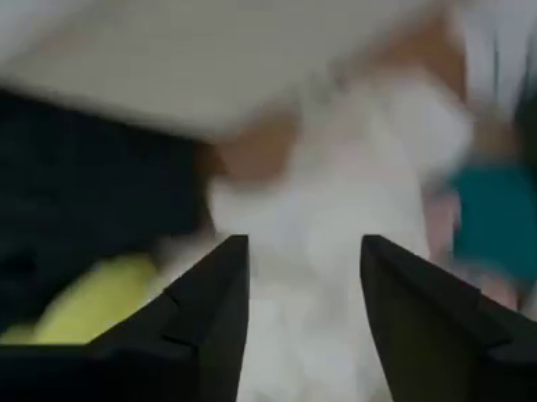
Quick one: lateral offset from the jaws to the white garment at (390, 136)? 7.6 centimeters right.
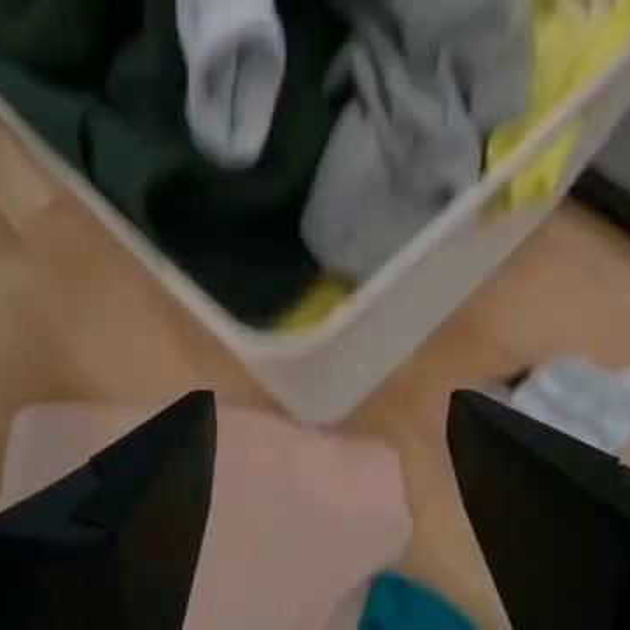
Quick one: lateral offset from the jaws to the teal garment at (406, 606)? 6.6 centimeters right.
